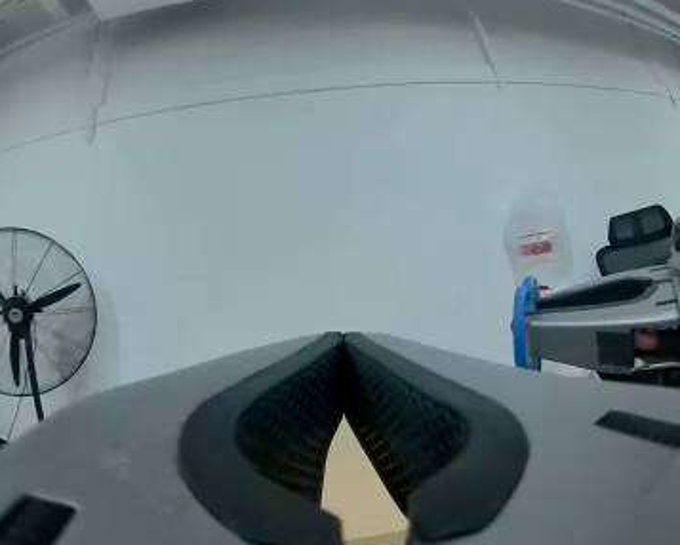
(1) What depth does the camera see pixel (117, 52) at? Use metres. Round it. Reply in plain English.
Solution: It's about 1.2 metres away.
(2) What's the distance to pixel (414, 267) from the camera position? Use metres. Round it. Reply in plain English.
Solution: Somewhere near 1.4 metres.
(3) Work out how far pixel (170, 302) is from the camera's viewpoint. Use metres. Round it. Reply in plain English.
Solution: Maybe 1.3 metres.
